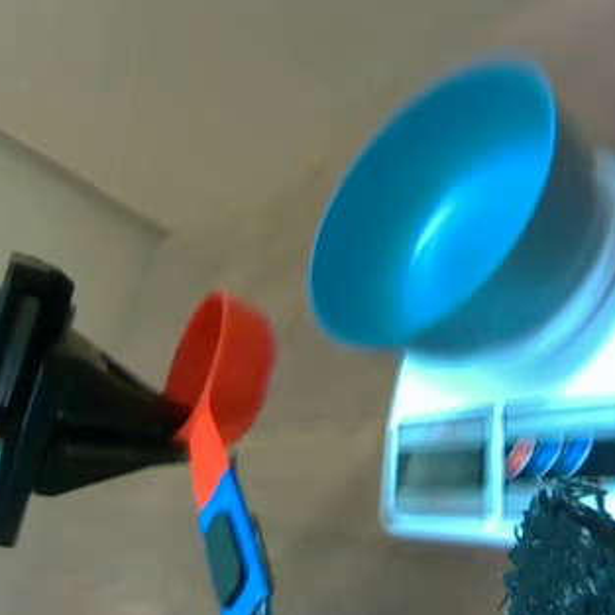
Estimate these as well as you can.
Report the depth value at the orange scoop @ column 223, row 364. Use cm. No need to be exact. -> 22 centimeters
To pick up the blue bowl @ column 458, row 232, how wide is it across, in cm? No need to be exact. -> 16 centimeters
If you measured from the camera, would the blue bowl @ column 458, row 232 or the white scale @ column 523, row 413 be closer? -> the white scale
